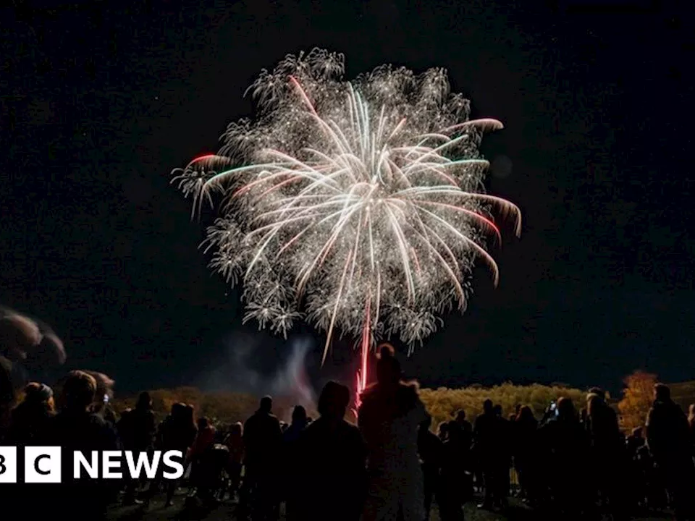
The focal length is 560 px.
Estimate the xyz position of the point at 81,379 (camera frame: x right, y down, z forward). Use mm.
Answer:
(-2448, 1096, 5273)

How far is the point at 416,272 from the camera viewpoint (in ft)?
71.9

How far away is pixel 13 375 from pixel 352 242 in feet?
54.0

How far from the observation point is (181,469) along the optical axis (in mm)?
10034

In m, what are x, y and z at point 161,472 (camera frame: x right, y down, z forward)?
(-3.76, 4.29, 11.52)

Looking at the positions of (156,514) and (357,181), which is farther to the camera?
(357,181)

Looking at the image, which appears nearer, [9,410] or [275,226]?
[9,410]

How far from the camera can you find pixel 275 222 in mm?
20341

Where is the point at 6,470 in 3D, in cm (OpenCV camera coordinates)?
(-275, 170, 466)

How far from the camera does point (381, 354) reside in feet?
19.4

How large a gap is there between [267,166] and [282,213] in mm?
1802

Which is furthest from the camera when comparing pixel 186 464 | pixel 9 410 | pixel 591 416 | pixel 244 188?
pixel 244 188

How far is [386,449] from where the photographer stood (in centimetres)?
531

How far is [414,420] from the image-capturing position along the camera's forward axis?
18.1 feet

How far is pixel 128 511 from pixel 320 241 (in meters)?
12.9

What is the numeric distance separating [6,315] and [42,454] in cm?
249

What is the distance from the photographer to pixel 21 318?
22.8ft

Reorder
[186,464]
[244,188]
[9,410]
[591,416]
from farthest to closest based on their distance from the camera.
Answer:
[244,188] > [186,464] > [591,416] > [9,410]

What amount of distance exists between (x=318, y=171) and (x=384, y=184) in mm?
2456

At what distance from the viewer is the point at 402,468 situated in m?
5.27

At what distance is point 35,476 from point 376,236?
58.4 feet

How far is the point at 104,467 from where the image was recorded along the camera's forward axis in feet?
16.2

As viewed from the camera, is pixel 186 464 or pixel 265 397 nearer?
pixel 265 397
